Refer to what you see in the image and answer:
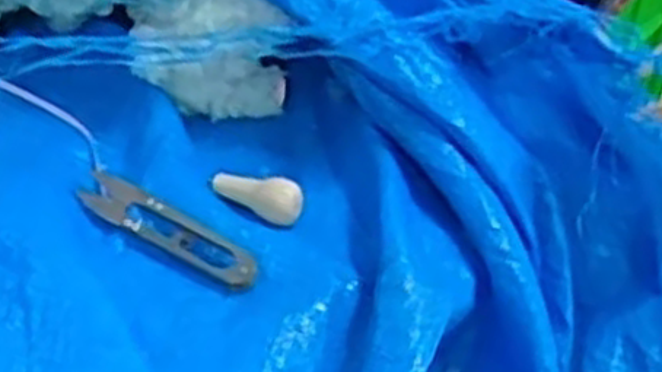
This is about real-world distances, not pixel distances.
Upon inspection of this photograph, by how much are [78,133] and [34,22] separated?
0.340 feet

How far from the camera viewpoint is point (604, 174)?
1.949 feet

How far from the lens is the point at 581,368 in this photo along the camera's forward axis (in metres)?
0.587

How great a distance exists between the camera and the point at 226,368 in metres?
0.437

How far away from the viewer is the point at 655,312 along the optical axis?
59.4cm

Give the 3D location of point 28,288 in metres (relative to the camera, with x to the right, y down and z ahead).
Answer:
(-0.127, 0.043, 0.433)

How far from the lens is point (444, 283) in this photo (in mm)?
488

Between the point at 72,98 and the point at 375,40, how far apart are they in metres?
0.167

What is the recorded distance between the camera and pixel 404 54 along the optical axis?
0.540m

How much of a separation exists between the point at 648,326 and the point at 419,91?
0.189 metres

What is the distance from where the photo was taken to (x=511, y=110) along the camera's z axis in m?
0.610

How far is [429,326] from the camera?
456 mm

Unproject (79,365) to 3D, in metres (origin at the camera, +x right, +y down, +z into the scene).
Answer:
(-0.098, 0.070, 0.402)

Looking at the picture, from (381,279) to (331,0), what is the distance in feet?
0.517

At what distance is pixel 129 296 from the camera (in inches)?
17.88

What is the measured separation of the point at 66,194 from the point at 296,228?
11.4cm

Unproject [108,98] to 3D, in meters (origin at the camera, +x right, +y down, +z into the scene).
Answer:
(-0.121, -0.048, 0.566)
